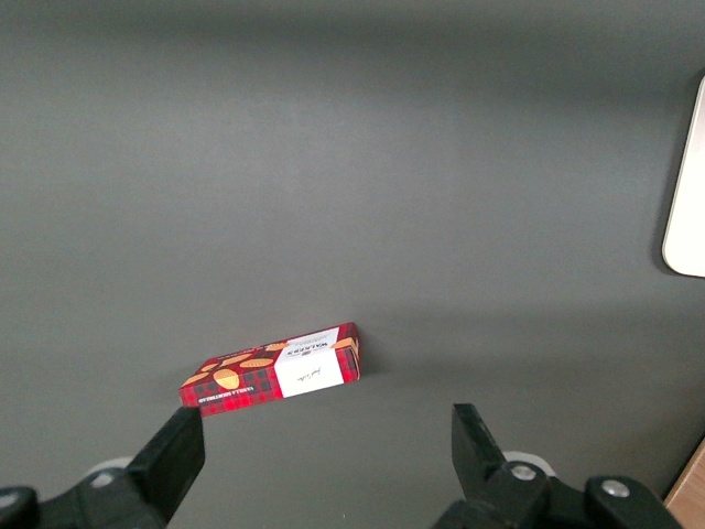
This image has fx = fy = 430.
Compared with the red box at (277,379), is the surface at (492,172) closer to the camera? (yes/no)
no
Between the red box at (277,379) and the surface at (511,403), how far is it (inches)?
12.8 inches
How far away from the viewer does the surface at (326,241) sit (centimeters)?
54.1 centimeters
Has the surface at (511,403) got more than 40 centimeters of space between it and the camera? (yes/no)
yes
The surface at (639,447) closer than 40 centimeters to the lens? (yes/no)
no
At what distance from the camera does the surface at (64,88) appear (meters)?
0.517 meters
